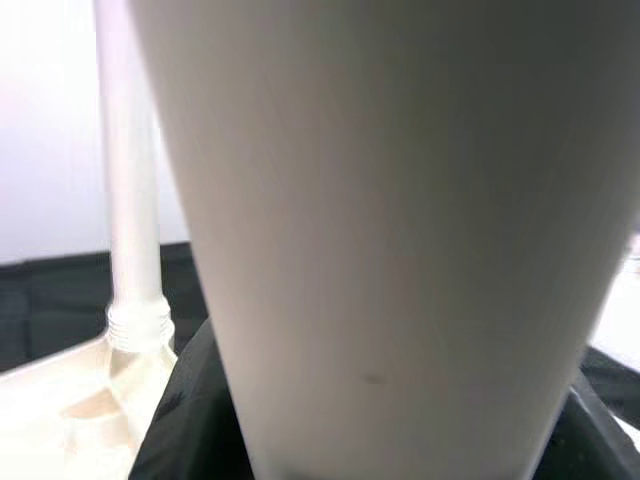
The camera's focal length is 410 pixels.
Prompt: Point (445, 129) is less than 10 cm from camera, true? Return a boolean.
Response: true

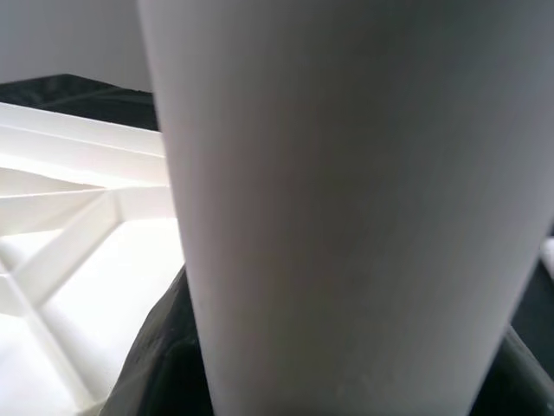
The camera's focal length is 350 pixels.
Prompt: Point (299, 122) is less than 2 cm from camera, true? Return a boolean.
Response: false

